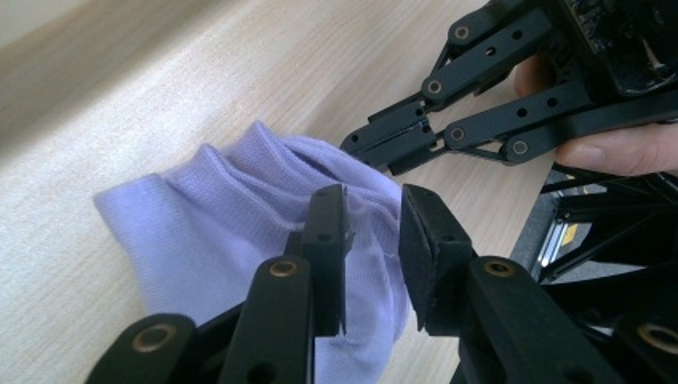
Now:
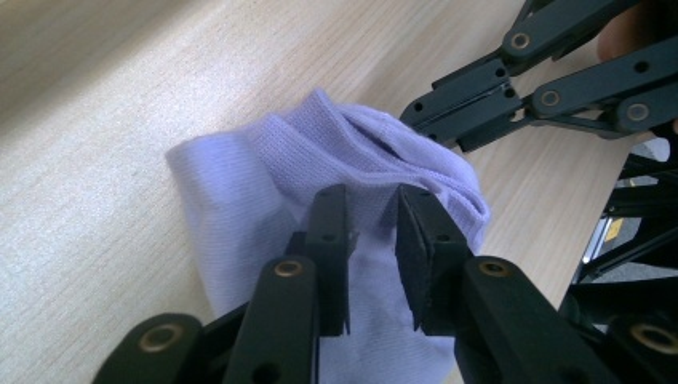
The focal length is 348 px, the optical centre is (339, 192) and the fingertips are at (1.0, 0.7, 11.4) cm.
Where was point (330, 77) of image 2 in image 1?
[282, 110]
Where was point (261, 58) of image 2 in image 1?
[221, 94]
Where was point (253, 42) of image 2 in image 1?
[214, 81]
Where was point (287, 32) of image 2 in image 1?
[244, 72]
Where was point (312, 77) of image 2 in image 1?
[266, 110]
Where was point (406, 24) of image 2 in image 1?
[352, 63]
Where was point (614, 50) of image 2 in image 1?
[525, 89]
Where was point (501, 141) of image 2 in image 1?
[432, 164]
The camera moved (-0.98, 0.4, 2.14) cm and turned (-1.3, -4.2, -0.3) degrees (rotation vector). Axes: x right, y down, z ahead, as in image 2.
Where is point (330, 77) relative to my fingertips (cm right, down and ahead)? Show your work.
Same point in image 1: (282, 110)
Lens distortion: small
Corrected for the turn = (282, 110) rotated by (1.3, 4.2, 0.3) degrees = (308, 102)
Disparity in y = 102 - 77 = 25 px
Pixels from centre = 102 - 192 = -90 px
Depth = (focal length · move down - pixels from centre · move ahead) / disparity = (348 · 0.4 - (-90) · 2.14) / 25 = (139.2 - (-192.6)) / 25 = 331.8 / 25 = 13.3 cm
Right of the camera = (x - centre x) · depth / focal length = (330 - 339) · 13.3 / 348 = -0.3 cm
Down from the camera = (y - centre y) · depth / focal length = (77 - 192) · 13.3 / 348 = -4.4 cm
Offset = (right, down, depth) - fingertips = (-0.3, -4.4, 13.3) - (1.0, 0.7, 11.4) = (-1.3, -5.1, 1.9) cm
Between the fingers? no
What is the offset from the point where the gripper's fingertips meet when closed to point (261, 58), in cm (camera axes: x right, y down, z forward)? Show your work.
Same point in image 1: (221, 94)
Lens distortion: small
Corrected for the turn = (221, 94) rotated by (1.3, 4.2, 0.3) degrees = (249, 87)
Disparity in y = 87 - 58 = 29 px
Pixels from centre = 87 - 192 = -105 px
Depth = (focal length · move down - pixels from centre · move ahead) / disparity = (348 · 0.4 - (-105) · 2.14) / 29 = (139.2 - (-224.7)) / 29 = 363.9 / 29 = 12.5 cm
Right of the camera = (x - centre x) · depth / focal length = (261 - 339) · 12.5 / 348 = -2.8 cm
Down from the camera = (y - centre y) · depth / focal length = (58 - 192) · 12.5 / 348 = -4.8 cm
Offset = (right, down, depth) - fingertips = (-2.8, -4.8, 12.5) - (1.0, 0.7, 11.4) = (-3.8, -5.5, 1.1) cm
Between the fingers? no
